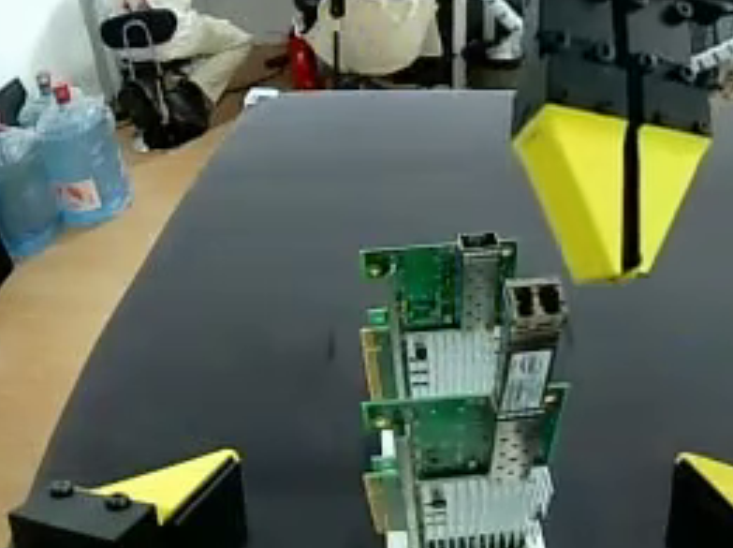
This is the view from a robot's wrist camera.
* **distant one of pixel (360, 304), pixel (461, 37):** pixel (461, 37)
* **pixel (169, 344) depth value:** 42 cm
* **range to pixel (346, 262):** 47 cm
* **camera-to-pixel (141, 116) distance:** 228 cm
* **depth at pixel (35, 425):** 129 cm
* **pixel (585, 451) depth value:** 32 cm
